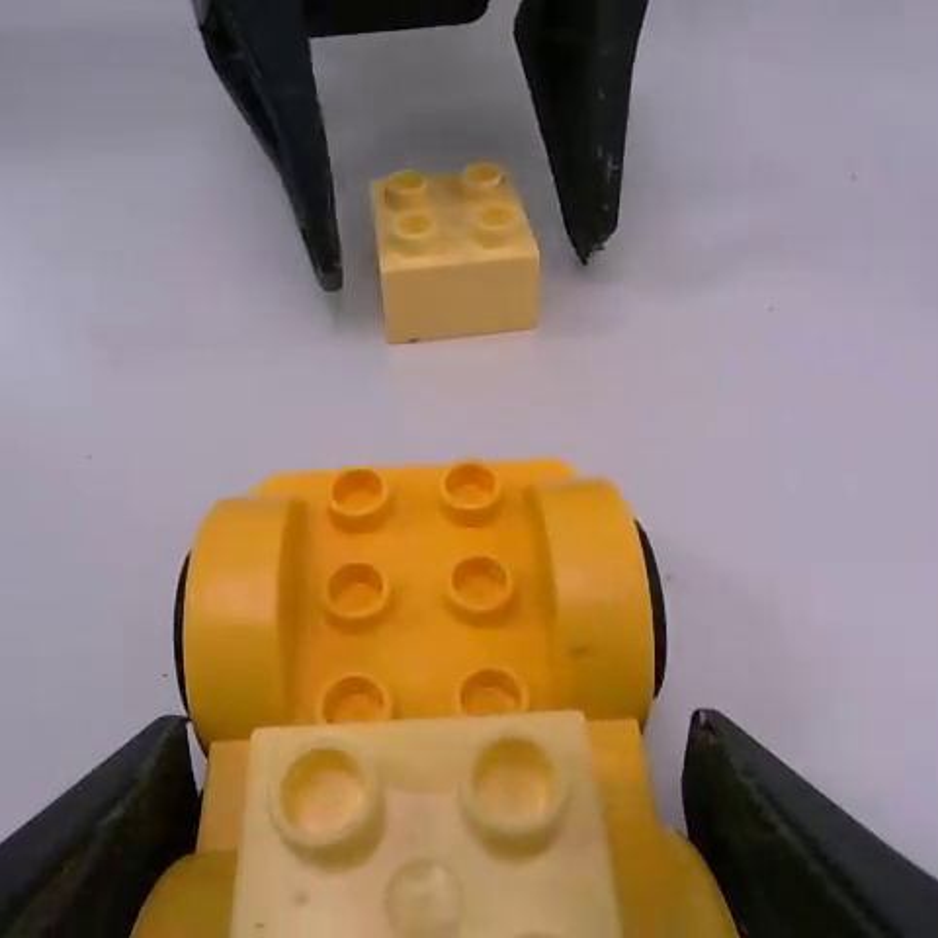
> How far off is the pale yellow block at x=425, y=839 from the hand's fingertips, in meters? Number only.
0.028
